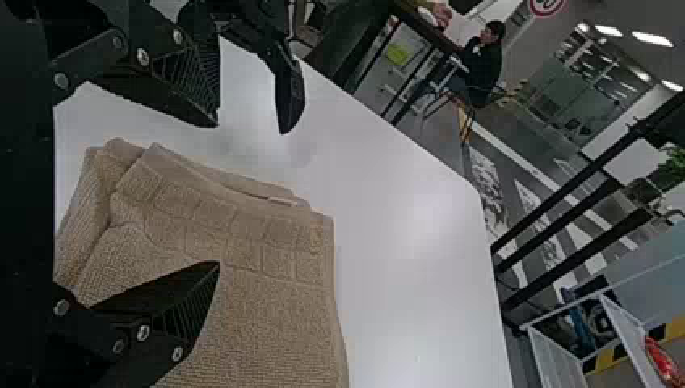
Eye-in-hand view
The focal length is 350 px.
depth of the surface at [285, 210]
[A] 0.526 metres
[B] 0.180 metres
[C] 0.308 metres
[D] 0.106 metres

[C] 0.308 metres

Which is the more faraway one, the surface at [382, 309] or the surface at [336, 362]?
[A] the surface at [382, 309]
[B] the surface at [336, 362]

[A] the surface at [382, 309]

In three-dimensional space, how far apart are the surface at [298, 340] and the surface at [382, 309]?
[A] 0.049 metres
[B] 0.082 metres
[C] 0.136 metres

[C] 0.136 metres

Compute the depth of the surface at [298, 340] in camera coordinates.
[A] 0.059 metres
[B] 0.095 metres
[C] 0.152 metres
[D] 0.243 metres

[D] 0.243 metres

